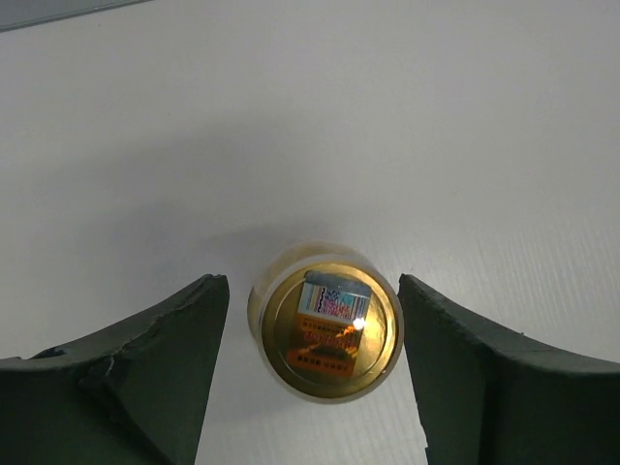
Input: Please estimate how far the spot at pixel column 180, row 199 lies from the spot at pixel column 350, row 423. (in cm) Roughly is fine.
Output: 14cm.
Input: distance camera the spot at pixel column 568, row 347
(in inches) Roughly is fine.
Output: 8in.
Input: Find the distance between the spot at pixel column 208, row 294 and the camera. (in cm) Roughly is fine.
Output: 13cm.
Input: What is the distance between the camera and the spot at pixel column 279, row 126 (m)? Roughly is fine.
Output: 0.20m.
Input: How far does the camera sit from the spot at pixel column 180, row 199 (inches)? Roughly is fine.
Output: 8in.
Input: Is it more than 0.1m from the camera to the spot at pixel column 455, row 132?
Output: Yes.
